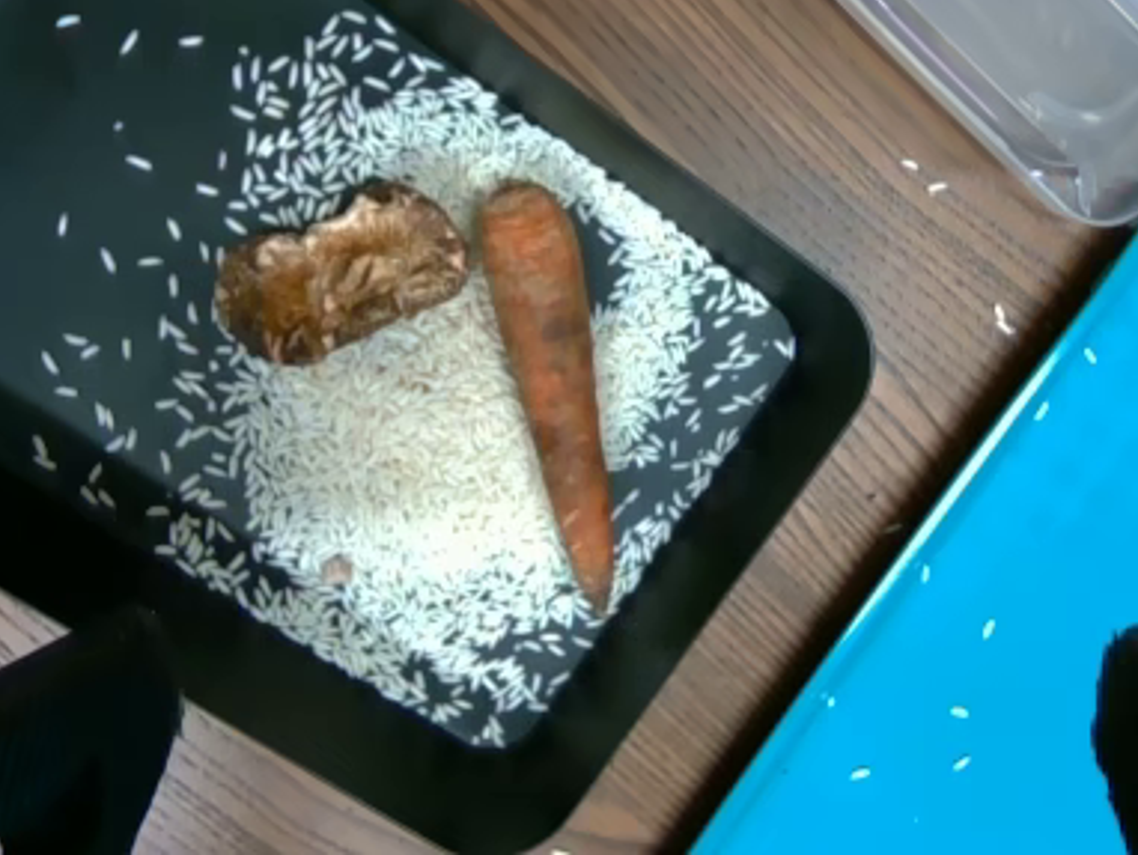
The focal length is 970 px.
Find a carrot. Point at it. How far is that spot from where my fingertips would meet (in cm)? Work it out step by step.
Where the fingertips would meet: at (630, 664), depth ≈ 9.5 cm
Carrot: at (528, 239), depth ≈ 26.1 cm
Ahead = object depth − fingertip depth = 26.1 − 9.5 = 16.6 cm
Right of the fingertips ≈ -2.9 cm
Down from the fingertips ≈ -5.6 cm
Total distance = √(ahead² + right² + down²) = √(16.6² + (-2.9)² + (-5.6)²) = 17.8 cm
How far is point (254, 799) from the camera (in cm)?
29.1
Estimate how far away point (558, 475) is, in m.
0.273
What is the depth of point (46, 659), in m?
0.079
